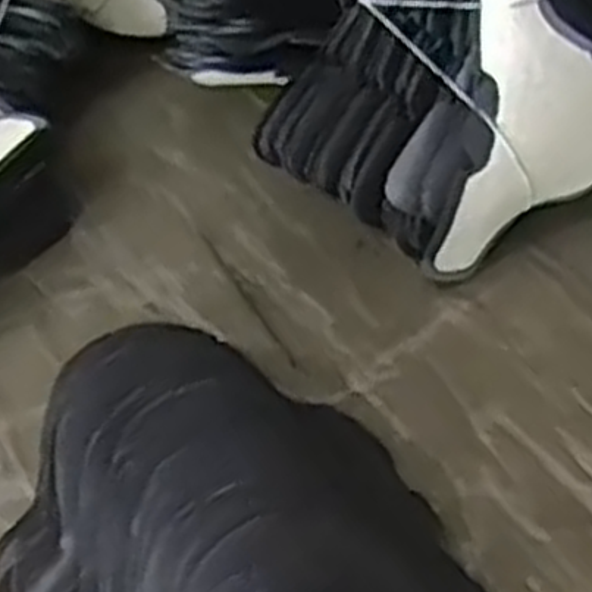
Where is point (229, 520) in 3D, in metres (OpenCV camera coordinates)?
(-0.022, 0.073, 0.375)

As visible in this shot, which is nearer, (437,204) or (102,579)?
(102,579)

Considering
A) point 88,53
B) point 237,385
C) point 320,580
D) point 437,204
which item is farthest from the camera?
point 88,53

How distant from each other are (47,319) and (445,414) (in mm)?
177

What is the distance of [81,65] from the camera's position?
22.98 inches

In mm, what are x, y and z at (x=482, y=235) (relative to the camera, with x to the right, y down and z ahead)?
(80, -26, 493)

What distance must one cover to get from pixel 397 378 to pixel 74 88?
0.767 ft

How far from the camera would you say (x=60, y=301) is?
0.51m

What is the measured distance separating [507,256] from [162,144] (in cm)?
18.2

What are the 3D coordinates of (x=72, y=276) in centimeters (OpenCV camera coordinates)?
(-10.1, -0.9, 51.5)

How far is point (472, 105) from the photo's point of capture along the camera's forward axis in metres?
0.49

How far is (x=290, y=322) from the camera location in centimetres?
49.6

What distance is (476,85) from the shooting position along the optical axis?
0.49 meters

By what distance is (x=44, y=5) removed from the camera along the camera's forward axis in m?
0.55

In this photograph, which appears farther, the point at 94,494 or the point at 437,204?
the point at 437,204

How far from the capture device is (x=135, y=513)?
382mm

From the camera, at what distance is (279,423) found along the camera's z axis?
40.4cm

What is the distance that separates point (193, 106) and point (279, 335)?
15.8cm

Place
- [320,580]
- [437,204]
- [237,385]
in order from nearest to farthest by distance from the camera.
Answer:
[320,580], [237,385], [437,204]

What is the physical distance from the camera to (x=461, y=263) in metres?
0.49

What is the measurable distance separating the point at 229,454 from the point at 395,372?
11.1 cm

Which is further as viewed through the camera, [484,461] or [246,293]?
[246,293]

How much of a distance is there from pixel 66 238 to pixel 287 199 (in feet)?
0.35
